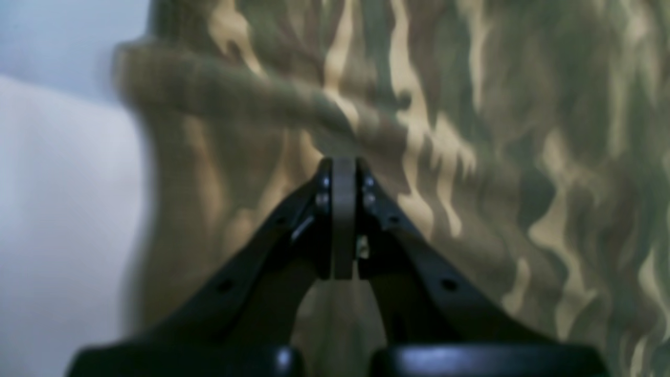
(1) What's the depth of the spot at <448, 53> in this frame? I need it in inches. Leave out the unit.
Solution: 5.7
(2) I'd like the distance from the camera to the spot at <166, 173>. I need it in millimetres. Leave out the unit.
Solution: 137
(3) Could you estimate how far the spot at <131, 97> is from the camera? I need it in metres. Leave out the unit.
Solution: 0.141
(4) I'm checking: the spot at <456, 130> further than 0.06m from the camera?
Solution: yes
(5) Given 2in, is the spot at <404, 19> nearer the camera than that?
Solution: no
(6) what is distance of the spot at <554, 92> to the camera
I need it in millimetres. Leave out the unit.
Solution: 143
